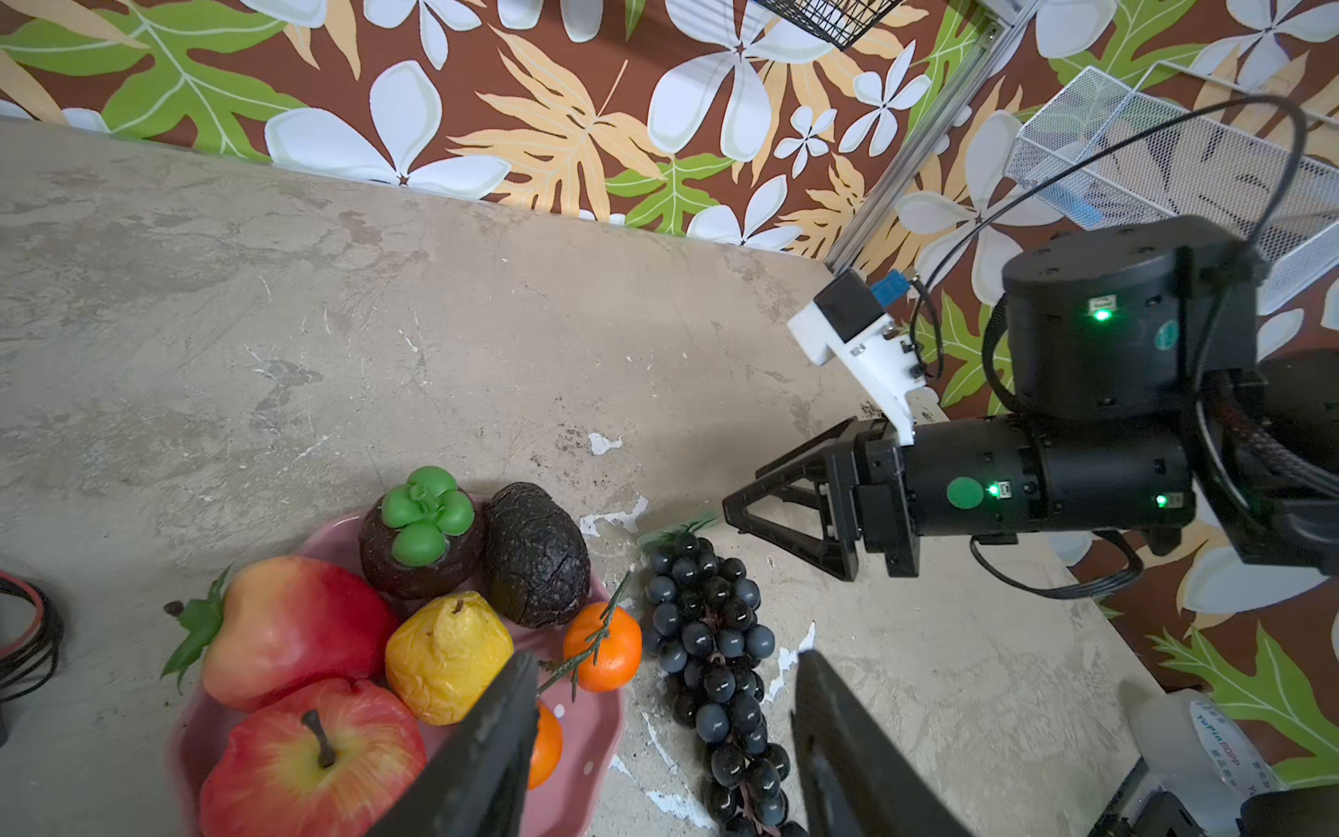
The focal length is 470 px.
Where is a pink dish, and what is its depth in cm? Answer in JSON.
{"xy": [560, 803], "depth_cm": 23.5}
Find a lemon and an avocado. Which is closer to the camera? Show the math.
Lemon: at (448, 649), depth ≈ 21.1 cm
Avocado: at (537, 562), depth ≈ 24.8 cm
Comparison: 21.1 < 24.8
Closer to the camera: lemon
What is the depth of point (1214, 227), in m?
0.171
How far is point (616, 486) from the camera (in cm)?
37.6
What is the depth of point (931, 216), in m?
0.765
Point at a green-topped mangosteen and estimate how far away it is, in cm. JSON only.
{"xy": [420, 538], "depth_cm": 22.9}
